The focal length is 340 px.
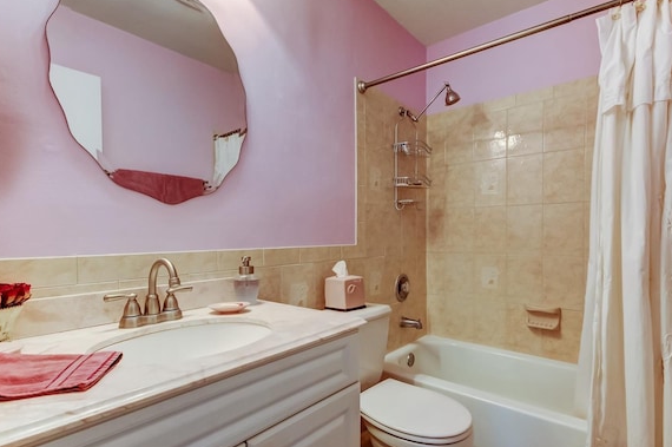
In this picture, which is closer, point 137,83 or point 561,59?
point 137,83

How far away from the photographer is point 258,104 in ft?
4.46

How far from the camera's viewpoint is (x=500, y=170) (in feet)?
6.75

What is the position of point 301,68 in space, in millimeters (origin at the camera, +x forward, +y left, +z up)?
(1528, 151, 687)

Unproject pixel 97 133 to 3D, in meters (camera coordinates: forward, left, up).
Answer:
(0.96, 0.65, 0.24)

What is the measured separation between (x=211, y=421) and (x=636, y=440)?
4.47 feet

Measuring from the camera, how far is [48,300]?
2.80 ft

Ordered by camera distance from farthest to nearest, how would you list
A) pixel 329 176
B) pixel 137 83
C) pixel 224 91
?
pixel 329 176
pixel 224 91
pixel 137 83

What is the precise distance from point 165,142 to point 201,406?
0.83 meters

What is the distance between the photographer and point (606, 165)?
124 centimetres

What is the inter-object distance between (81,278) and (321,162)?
101cm

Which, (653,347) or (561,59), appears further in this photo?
(561,59)

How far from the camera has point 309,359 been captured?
2.61 feet

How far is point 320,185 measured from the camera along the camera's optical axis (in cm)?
160

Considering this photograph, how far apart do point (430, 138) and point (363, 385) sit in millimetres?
1661

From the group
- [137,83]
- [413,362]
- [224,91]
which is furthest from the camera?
[413,362]

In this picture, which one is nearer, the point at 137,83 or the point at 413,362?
the point at 137,83

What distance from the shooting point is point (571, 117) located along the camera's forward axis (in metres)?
1.81

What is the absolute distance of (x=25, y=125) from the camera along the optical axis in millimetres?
844

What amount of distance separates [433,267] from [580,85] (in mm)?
1348

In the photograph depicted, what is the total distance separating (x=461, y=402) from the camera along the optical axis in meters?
1.48

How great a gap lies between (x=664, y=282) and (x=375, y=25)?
182 cm

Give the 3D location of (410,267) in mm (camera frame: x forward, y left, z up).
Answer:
(2201, -491, -284)
